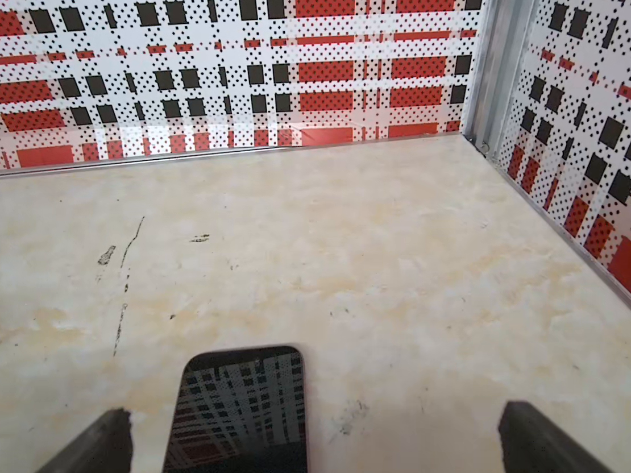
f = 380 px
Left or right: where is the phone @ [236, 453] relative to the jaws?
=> left
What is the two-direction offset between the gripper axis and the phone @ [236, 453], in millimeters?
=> left by 40, then down by 98
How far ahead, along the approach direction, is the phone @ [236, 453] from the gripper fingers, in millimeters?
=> 63
